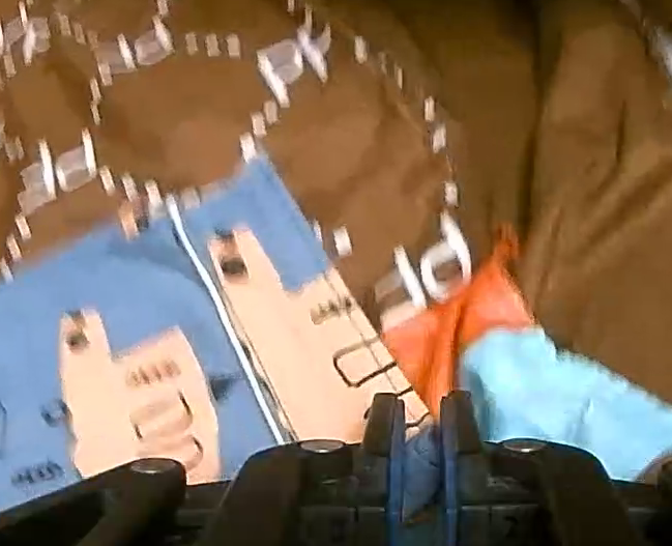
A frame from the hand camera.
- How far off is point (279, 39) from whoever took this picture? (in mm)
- Around 270 mm.
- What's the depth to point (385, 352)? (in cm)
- I'd say 19.4 cm.
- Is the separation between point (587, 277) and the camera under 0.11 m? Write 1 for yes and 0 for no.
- 0
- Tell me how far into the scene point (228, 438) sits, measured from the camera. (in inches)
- The camera is 7.4 in from point (228, 438).
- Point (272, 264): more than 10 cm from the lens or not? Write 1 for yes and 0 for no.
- 1
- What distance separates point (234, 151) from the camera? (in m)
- 0.248 m from the camera.
